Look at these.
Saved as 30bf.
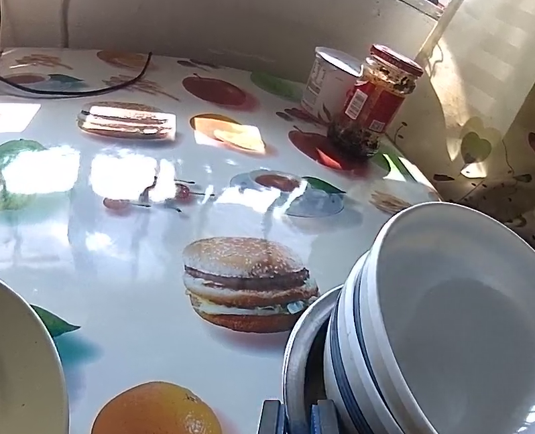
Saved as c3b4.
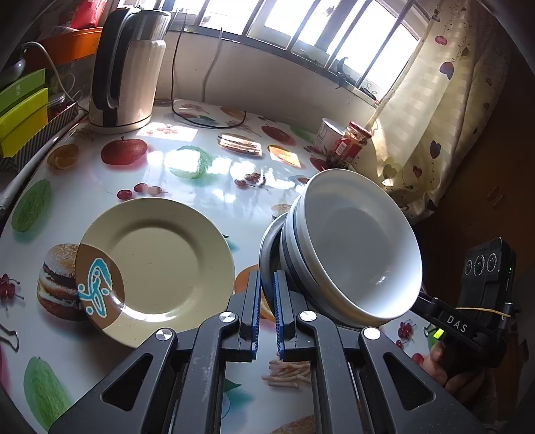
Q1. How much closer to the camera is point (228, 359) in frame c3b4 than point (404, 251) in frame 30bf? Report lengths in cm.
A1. 8

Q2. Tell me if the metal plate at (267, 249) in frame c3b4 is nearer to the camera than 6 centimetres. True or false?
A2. false

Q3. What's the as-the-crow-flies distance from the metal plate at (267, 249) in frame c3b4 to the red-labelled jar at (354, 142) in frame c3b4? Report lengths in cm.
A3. 42

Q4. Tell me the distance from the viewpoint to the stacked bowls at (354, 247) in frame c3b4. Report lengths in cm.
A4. 16

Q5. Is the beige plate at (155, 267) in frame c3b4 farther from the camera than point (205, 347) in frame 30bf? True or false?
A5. false

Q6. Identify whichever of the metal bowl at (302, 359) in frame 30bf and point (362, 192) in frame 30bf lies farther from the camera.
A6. point (362, 192) in frame 30bf

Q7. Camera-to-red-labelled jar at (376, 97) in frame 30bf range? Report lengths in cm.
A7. 44

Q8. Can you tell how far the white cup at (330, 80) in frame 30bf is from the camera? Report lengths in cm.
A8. 50

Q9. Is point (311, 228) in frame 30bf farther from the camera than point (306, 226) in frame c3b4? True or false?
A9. true

